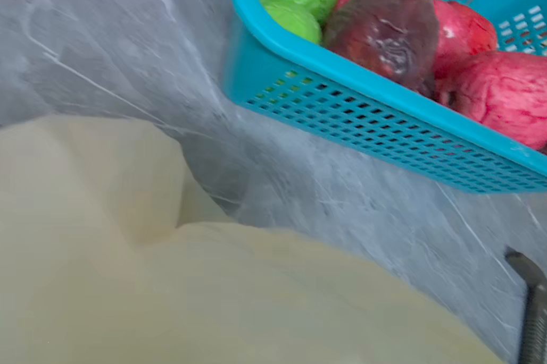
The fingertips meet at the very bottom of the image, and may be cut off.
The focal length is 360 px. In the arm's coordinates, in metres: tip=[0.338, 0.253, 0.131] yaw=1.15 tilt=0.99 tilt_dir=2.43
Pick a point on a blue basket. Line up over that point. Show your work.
Blue basket: at (286, 78)
Where the gripper would land: (149, 350)
Offset right in the image: about 0.051 m
Offset up in the image: about 0.135 m
Image right, in the arm's axes = (cos(yaw), sin(yaw)) = (cos(1.15), sin(1.15)) = (0.408, 0.913)
Image up, in the arm's axes = (-sin(yaw), cos(yaw)) = (-0.913, 0.408)
Move = offset right * image right + offset up * image up = 0.051 * (0.408, 0.913) + 0.135 * (-0.913, 0.408) = (-0.102, 0.102) m
Target = tip + move = (0.338, 0.253) + (-0.102, 0.102) = (0.236, 0.355) m
Distance to move = sqrt((-0.102)^2 + 0.102^2) = 0.144 m
Lined up before moving (within 0.02 m)? 0.144 >= 0.02, so no
